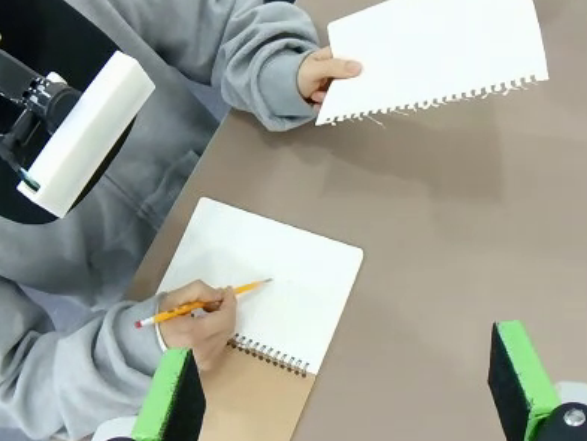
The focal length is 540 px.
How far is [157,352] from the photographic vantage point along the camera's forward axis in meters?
0.523

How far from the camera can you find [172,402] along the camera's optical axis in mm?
116

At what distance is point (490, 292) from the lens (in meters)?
0.532

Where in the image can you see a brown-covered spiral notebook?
[262,328]

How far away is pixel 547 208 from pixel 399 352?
222 millimetres

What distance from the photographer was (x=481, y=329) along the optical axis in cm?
52.2

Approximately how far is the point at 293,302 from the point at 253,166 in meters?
0.173

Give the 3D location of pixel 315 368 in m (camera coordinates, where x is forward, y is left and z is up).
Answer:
(0.547, -0.023, -0.154)

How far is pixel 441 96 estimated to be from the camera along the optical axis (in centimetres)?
42.1

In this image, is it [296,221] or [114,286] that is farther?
[114,286]

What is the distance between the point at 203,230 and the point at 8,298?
0.248 meters

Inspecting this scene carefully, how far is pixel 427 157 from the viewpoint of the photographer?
0.594 meters

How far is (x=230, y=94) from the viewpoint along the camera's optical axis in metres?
0.632

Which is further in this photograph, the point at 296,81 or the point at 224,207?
the point at 224,207

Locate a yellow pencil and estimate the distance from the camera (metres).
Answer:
(179, 311), 0.515 metres

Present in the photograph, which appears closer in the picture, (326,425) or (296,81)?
(326,425)

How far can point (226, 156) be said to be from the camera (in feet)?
2.152

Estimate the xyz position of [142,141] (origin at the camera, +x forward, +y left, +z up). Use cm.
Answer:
(64.5, 18.7, 9.6)

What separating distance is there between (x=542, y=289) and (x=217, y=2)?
51.3 centimetres
